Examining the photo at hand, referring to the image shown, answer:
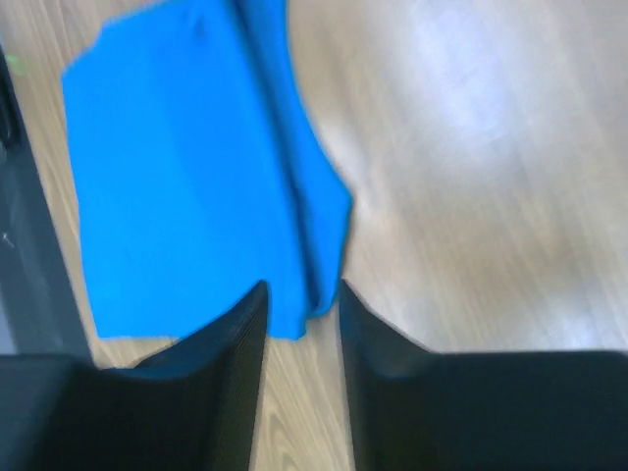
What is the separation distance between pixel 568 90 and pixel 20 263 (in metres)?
0.504

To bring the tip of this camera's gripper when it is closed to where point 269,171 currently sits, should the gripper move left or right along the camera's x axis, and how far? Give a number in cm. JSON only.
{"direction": "left", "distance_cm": 2.5}

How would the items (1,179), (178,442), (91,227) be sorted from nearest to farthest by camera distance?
1. (178,442)
2. (91,227)
3. (1,179)

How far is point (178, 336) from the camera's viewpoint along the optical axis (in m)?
0.313

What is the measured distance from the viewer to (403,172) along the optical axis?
228 mm

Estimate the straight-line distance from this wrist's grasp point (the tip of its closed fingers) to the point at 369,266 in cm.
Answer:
10.1

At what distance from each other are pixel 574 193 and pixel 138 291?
31.7 cm

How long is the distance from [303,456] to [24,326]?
1.135 feet

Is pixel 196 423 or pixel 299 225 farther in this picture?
pixel 299 225

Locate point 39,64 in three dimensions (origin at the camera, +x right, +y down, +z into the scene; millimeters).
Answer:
(-266, -167, 369)

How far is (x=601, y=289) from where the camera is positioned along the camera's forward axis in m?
0.191

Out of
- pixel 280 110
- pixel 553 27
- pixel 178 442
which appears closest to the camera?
pixel 178 442

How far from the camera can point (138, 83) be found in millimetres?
293

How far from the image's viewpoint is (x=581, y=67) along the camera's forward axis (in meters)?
0.187

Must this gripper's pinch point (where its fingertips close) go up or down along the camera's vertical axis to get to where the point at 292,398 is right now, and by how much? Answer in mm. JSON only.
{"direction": "down", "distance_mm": 95}

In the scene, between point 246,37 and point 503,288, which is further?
point 246,37

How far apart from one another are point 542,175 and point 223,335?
0.182 m

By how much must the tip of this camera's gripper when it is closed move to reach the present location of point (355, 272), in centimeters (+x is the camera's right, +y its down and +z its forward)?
(3.0, 0.2, 9.7)

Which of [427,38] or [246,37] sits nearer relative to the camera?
[427,38]

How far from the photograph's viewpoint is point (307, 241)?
0.811ft

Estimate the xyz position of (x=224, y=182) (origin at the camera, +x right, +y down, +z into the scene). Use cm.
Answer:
(-6.4, -3.9, 26.9)

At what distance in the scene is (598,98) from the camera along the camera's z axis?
0.185m

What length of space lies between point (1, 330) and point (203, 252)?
32.7 cm

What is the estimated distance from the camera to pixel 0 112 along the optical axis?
1.288 feet

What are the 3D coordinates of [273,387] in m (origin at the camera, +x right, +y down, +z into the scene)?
(-0.012, 0.041, 0.105)

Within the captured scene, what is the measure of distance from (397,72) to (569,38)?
0.279 feet

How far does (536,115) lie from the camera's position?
19.7 centimetres
